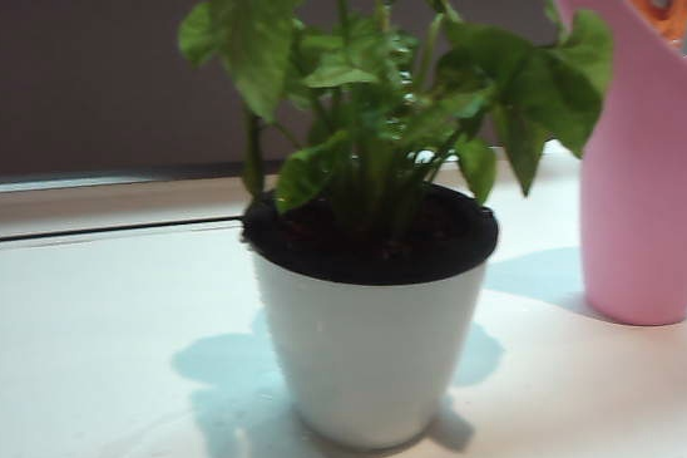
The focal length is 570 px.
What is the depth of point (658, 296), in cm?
44.2
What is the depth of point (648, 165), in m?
0.385
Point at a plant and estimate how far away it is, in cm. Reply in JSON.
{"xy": [395, 109], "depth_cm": 21.8}
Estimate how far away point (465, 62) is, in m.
0.233
